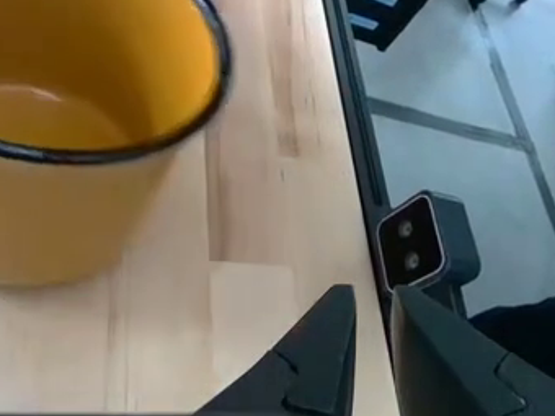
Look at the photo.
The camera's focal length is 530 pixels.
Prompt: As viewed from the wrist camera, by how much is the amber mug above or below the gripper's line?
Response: up: 5.2 cm

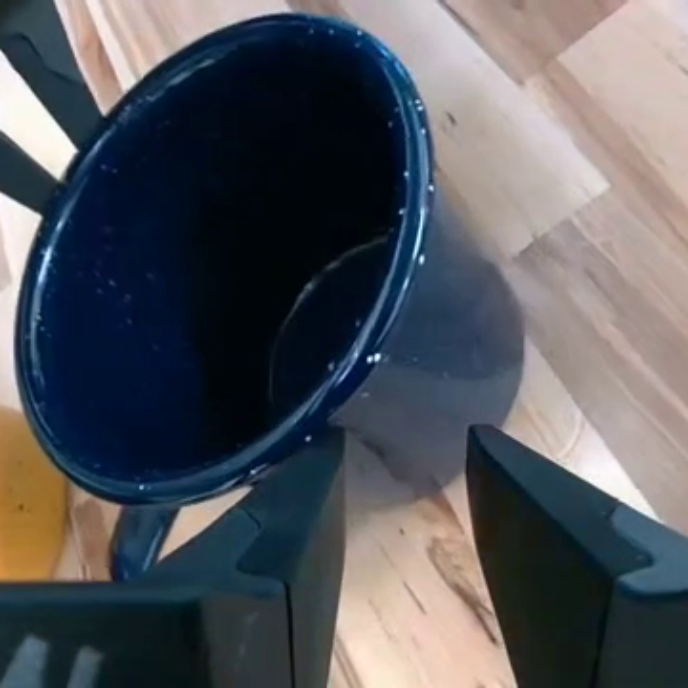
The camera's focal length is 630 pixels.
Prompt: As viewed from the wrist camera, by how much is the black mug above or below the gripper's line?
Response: up: 0.2 cm

